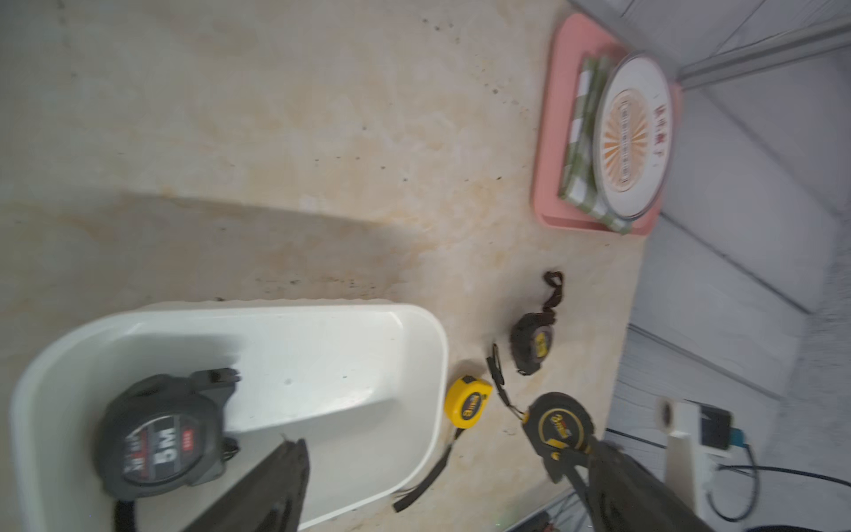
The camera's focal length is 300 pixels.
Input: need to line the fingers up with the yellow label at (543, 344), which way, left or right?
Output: right
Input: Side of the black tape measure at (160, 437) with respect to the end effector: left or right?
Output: left
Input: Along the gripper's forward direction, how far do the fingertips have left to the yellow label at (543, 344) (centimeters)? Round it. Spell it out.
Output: twenty-five centimetres
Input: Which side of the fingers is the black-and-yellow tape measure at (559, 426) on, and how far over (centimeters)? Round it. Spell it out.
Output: right by twelve centimetres
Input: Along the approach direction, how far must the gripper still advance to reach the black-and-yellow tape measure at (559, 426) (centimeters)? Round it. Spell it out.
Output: fourteen centimetres
